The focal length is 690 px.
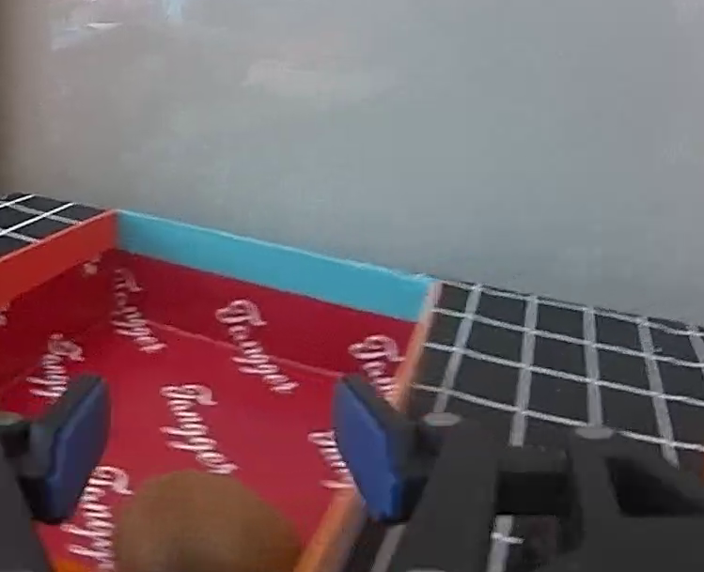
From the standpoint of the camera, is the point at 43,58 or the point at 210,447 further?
the point at 43,58

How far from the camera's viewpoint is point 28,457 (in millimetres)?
86

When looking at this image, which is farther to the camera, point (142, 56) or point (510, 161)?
point (142, 56)

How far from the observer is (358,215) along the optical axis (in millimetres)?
533

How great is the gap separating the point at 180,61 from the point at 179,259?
24.6cm

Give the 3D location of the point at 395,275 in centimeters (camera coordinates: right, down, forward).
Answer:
(2.0, -0.5, 32.1)

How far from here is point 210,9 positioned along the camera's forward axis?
505 mm

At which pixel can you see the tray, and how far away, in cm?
(270, 258), 33.7 cm

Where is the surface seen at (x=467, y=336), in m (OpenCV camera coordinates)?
(0.069, 0.030, 0.411)

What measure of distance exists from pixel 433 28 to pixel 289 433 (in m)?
0.315

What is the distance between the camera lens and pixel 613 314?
18.25 inches

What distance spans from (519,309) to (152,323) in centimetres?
23.6

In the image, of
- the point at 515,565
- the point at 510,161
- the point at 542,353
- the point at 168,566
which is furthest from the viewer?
the point at 510,161

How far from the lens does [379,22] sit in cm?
48.0

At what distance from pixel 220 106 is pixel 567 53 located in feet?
0.882

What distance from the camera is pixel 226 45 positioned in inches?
20.19

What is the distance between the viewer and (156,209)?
0.574 m

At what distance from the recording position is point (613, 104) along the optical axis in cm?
46.0
